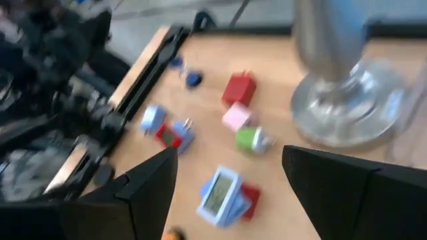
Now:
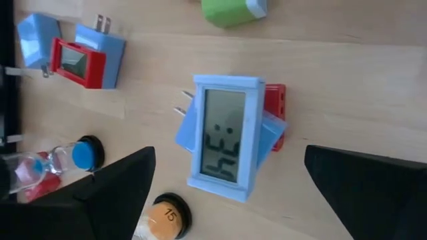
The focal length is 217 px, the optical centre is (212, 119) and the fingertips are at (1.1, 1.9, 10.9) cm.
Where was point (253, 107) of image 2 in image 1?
[233, 186]
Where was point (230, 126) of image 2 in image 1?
[223, 191]
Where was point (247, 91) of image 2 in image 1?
[234, 179]
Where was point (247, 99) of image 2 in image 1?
[233, 182]
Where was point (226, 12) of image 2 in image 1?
[244, 145]
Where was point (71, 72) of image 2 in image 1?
[161, 140]
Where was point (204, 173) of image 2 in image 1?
[205, 207]
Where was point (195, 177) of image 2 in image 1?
[201, 207]
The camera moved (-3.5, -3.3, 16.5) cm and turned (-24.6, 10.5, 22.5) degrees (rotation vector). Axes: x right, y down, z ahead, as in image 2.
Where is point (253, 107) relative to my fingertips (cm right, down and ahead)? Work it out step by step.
Same point in image 1: (233, 186)
Lens distortion: small
With the camera's turn undone = (233, 186) rotated by (24.6, -10.5, -22.5) degrees = (199, 88)
Parallax in x = 199 − 253 = -54 px
Pixels from centre = 199 − 212 = -13 px
Depth = (focal length × move right − pixels from centre × move ahead) / parallax = (217 × (-3.5) − (-13) × 16.5) / (-54) = (-759.5 − (-214.5)) / (-54) = -545 / (-54) = 10.1 cm
Right of the camera = (x − centre x) × depth / focal length = (253 − 212) × 10.1 / 217 = 1.9 cm
Down from the camera = (y − centre y) × depth / focal length = (107 − 119) × 10.1 / 217 = -0.6 cm
From the fingertips = (right, down, depth) − fingertips = (1.9, -0.6, 10.1) − (1.1, 1.9, 10.9) = (0.8, -2.5, -0.8) cm
Would the fingertips close on that exact spot? no
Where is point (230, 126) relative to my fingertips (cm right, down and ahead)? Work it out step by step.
Same point in image 1: (223, 191)
Lens distortion: small
With the camera's turn undone = (223, 191) rotated by (24.6, -10.5, -22.5) degrees = (192, 96)
Parallax in x = 192 − 230 = -38 px
Pixels from centre = 192 − 212 = -20 px
Depth = (focal length × move right − pixels from centre × move ahead) / parallax = (217 × (-3.5) − (-20) × 16.5) / (-38) = (-759.5 − (-330)) / (-38) = -429.5 / (-38) = 11.3 cm
Right of the camera = (x − centre x) × depth / focal length = (230 − 212) × 11.3 / 217 = 0.9 cm
Down from the camera = (y − centre y) × depth / focal length = (126 − 119) × 11.3 / 217 = 0.4 cm
From the fingertips = (right, down, depth) − fingertips = (0.9, 0.4, 11.3) − (1.1, 1.9, 10.9) = (-0.2, -1.5, 0.4) cm
Would the fingertips close on that exact spot? maybe
